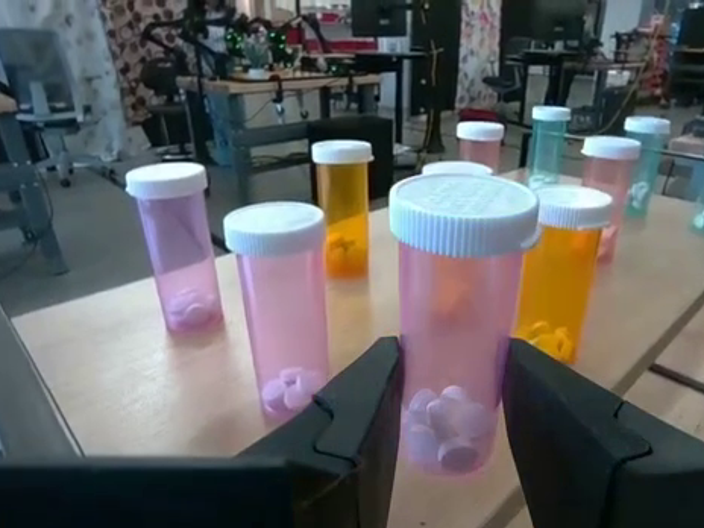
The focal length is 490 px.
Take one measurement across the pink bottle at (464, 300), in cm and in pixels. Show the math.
True size: about 6.4 cm
Opposite edges: (464, 175), (464, 474)
Size in the image = 474 - 175 = 299 px
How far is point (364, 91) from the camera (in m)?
3.70
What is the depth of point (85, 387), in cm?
16.2
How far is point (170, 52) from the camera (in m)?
3.46
